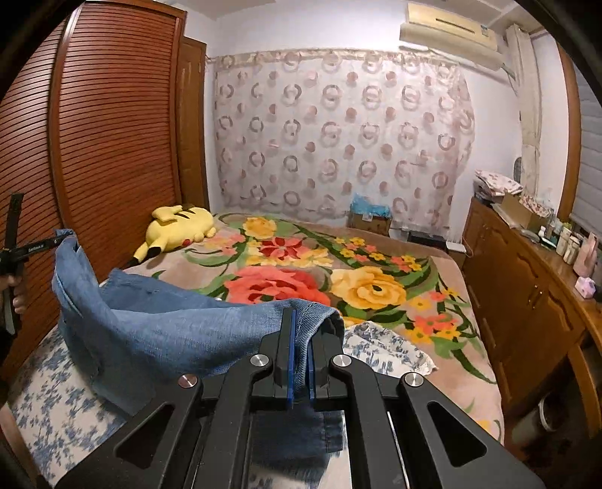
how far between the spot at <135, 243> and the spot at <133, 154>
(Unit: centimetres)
approx. 42.1 centimetres
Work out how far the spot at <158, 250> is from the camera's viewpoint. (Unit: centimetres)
approx. 82.6 centimetres
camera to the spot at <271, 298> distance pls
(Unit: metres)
approx. 0.804 metres
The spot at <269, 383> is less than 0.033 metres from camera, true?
no
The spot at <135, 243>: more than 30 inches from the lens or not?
yes
